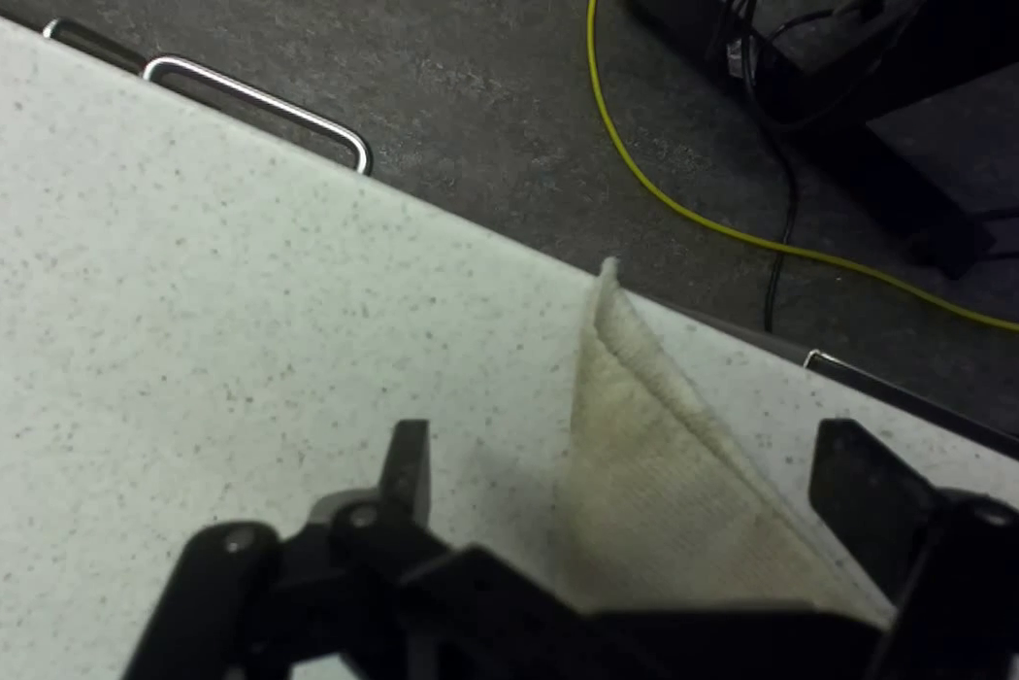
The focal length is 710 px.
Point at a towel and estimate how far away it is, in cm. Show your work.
Location: (682, 532)
Endpoints: (558, 581), (737, 446)
Size in the image = √((737 − 558)² + (581 − 446)²) = 224 px
True size ≈ 6.1 cm
Distance from the camera = focal length × true size / size in the image = 710 × 6.1 / 224 = 19.3 cm
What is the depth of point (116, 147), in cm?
19.4
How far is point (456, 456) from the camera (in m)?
0.198
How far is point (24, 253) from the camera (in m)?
0.200
